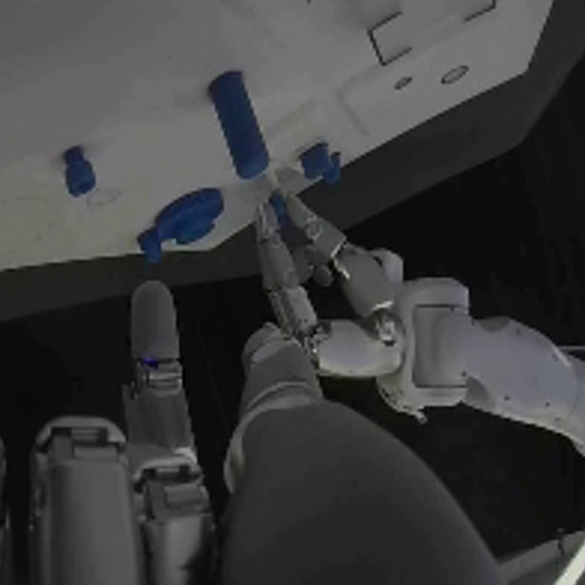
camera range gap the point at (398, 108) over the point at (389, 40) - 5.3 inches
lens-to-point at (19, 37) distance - 3.8 inches
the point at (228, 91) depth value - 6.8 inches
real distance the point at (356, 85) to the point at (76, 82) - 7.2 inches
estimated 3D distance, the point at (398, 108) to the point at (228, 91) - 7.7 inches
